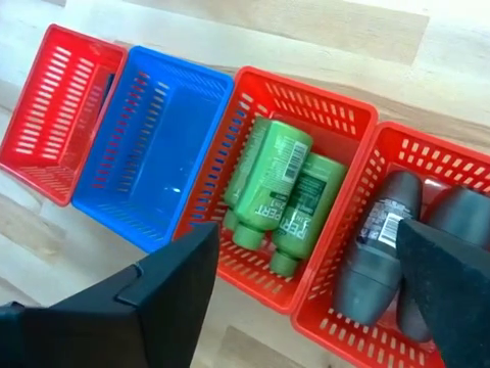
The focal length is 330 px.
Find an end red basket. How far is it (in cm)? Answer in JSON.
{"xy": [46, 113], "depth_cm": 35.0}
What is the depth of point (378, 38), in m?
0.28
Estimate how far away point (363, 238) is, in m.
0.24
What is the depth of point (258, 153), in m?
0.26
